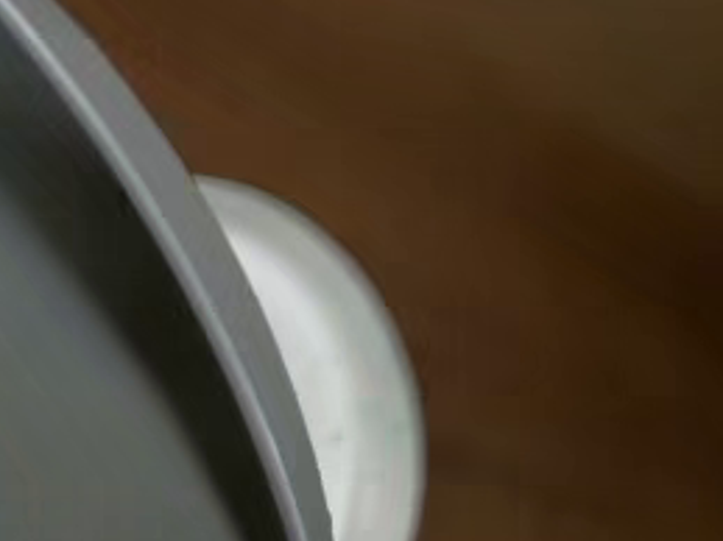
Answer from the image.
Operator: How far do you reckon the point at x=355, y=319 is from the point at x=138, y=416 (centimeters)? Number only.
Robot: 27.4
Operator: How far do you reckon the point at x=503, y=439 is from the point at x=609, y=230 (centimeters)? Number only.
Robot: 23.1
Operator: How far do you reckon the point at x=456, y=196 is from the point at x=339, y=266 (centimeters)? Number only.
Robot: 17.4
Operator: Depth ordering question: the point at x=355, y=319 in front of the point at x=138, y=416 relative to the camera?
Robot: no
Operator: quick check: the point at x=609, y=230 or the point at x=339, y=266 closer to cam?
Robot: point at x=339, y=266
